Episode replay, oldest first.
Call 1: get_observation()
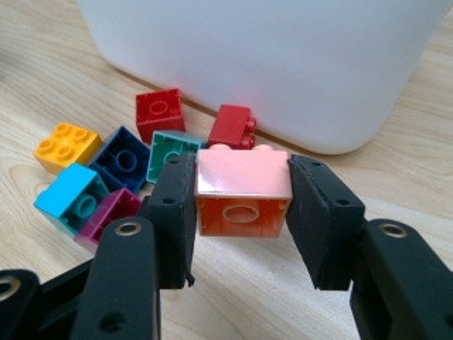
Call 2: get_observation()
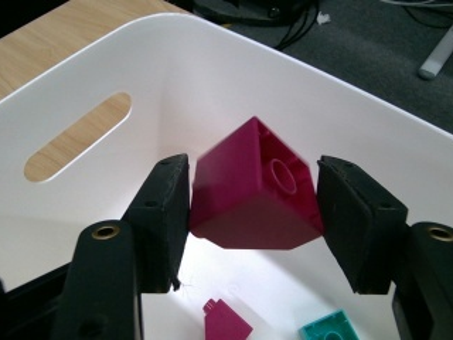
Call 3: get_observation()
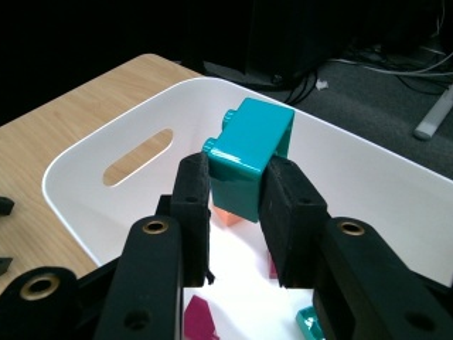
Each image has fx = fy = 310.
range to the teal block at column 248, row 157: 10.1 cm
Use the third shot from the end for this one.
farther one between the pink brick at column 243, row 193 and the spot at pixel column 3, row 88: the spot at pixel column 3, row 88
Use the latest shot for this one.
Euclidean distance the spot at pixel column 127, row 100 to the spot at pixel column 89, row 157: 30.0 cm
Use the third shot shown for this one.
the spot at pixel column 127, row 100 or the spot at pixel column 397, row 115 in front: the spot at pixel column 127, row 100
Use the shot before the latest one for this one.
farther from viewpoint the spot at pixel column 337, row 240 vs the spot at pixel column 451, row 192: the spot at pixel column 451, row 192
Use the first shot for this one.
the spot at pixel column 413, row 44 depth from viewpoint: 13.3 cm
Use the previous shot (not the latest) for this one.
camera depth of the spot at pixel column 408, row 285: 7.0 cm
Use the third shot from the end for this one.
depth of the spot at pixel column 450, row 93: 23.6 cm
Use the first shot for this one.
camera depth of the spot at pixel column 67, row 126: 20.2 cm
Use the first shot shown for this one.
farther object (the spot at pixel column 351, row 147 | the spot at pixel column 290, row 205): the spot at pixel column 351, row 147
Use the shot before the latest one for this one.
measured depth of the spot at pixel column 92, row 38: 41.8 cm
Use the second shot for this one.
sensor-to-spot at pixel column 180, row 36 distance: 19.8 cm
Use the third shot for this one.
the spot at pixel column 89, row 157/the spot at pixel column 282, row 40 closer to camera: the spot at pixel column 89, row 157
